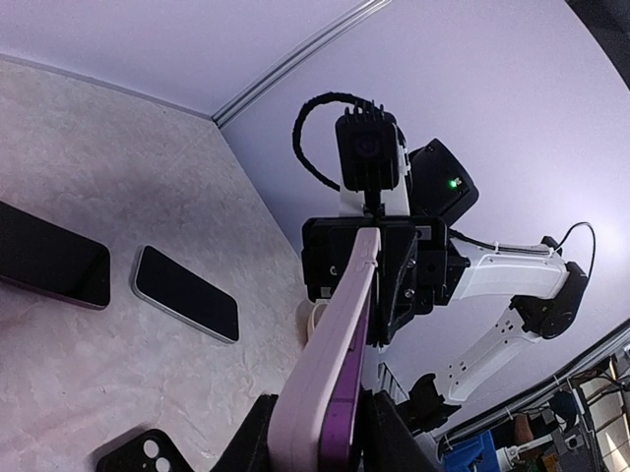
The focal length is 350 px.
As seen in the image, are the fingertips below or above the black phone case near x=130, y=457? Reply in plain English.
In the image, the fingertips are above the black phone case near x=130, y=457.
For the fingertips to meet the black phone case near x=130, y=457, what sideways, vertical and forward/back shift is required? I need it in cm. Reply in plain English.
I can touch the black phone case near x=130, y=457 with my fingertips by moving 14.2 cm to the left, 15.2 cm down and 4.5 cm forward.
